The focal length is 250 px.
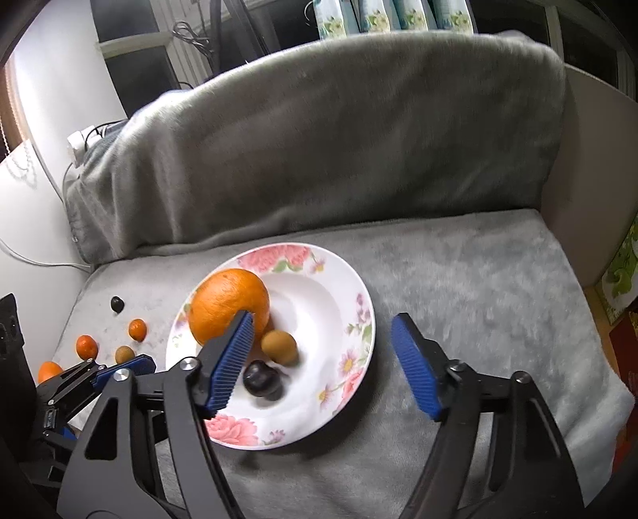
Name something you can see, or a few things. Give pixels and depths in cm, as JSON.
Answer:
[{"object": "white flowered plate", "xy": [339, 304], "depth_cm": 18.2}, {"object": "dark plum", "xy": [263, 379], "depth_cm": 14.8}, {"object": "grey blanket-covered backrest", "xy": [339, 140], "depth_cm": 20.7}, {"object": "kumquat", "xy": [136, 329], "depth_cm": 22.2}, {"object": "dark fruit", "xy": [117, 304], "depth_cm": 27.0}, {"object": "small brown fruit", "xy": [279, 346], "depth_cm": 16.2}]

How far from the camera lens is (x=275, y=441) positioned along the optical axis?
109 millimetres

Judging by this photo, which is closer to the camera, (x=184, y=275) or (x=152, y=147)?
(x=152, y=147)

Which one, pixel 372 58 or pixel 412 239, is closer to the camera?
pixel 372 58

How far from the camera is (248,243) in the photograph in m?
0.298

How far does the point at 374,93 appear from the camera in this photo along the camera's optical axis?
171mm

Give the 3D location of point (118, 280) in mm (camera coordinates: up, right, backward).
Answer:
(-52, -367, -333)

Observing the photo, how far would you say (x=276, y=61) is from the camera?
162mm

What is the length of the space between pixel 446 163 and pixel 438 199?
0.138ft

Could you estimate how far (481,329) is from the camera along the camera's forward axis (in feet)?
0.486

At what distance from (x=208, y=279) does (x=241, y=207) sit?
126 mm

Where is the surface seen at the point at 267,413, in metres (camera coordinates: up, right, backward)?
(-0.110, -0.036, -0.139)

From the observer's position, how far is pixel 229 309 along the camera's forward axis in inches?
6.03

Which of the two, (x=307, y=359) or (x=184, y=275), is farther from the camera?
(x=184, y=275)

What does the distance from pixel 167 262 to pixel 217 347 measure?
308 mm

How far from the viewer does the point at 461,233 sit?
8.48 inches

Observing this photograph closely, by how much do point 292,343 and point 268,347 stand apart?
0.059 ft

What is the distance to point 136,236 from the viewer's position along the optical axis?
1.079ft
